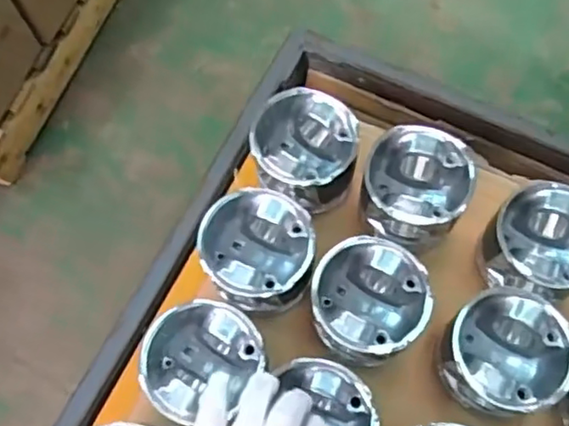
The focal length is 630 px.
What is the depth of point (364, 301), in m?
0.498
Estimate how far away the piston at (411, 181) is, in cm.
57.9
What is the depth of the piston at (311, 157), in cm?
58.8
